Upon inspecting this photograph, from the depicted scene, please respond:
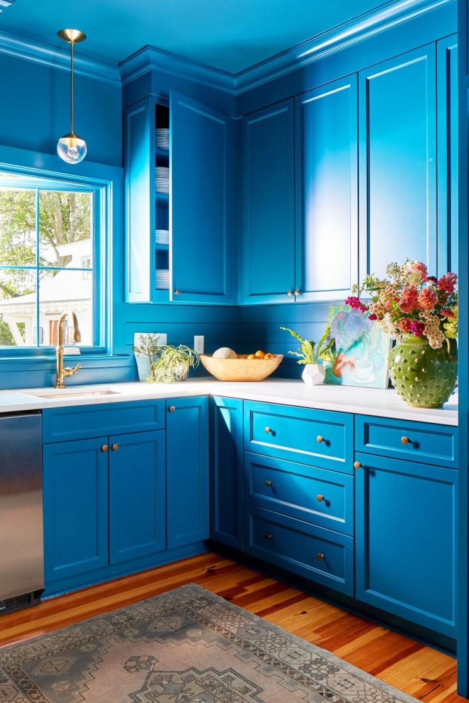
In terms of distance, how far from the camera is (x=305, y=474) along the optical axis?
271 centimetres

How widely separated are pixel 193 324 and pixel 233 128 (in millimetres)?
1192

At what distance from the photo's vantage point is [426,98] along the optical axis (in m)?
2.65

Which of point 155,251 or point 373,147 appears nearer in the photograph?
point 373,147

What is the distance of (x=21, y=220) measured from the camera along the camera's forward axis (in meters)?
3.39

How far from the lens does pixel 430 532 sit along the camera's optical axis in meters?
2.21

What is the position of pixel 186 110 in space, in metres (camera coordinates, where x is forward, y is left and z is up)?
(3.39, 0.26, 1.31)

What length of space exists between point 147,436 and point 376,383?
1.13 metres

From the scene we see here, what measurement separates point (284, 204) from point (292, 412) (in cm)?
126

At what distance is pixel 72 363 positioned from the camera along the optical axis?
3410 millimetres

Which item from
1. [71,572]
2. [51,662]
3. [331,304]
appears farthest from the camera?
[331,304]

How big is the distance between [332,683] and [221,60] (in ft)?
9.88

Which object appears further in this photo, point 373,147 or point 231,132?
point 231,132

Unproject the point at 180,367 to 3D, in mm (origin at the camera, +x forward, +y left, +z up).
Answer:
(3496, 293, -86)

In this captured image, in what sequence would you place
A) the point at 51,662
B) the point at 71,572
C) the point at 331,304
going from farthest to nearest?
the point at 331,304 → the point at 71,572 → the point at 51,662

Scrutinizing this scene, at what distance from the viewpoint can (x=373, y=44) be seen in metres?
2.90

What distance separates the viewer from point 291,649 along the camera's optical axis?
229 centimetres

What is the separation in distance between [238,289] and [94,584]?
1.75 m

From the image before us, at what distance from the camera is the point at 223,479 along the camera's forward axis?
3196mm

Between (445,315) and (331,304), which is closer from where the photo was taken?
(445,315)

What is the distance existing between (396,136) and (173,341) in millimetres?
1734

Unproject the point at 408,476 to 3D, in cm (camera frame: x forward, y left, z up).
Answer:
(228, -62, -45)

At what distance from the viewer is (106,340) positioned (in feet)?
11.8
